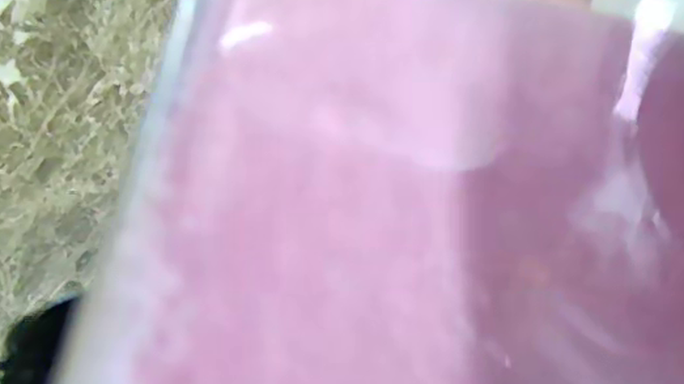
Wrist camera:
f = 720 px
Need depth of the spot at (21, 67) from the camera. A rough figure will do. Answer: Its depth is about 11in.
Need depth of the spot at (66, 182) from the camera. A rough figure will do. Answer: Its depth is about 12in.
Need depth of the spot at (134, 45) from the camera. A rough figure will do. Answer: Its depth is about 12in.
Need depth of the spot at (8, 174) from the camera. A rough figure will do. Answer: Its depth is about 11in.
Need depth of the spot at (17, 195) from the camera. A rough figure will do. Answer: Its depth is about 12in.
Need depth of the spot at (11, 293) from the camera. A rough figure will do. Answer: Its depth is about 12in.
